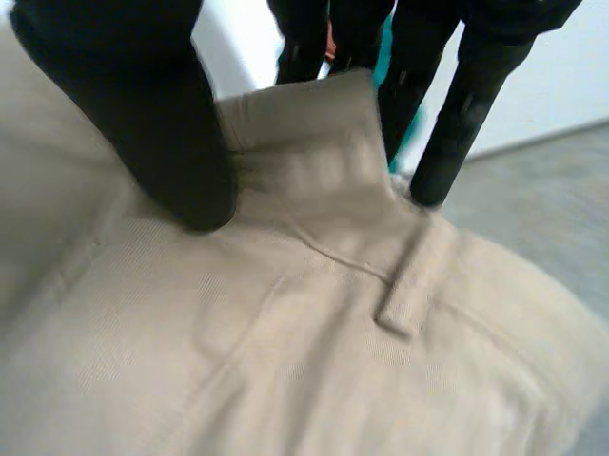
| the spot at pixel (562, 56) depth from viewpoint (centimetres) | 70.5 |
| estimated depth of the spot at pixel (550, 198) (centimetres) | 74.5 |
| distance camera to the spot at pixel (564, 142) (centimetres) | 80.7 |
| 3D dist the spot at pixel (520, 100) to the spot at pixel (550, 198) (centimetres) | 21.2 |
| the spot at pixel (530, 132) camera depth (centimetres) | 82.2 |
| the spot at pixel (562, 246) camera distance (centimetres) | 67.7 |
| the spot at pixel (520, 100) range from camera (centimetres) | 77.4 |
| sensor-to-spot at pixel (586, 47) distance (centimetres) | 69.2 |
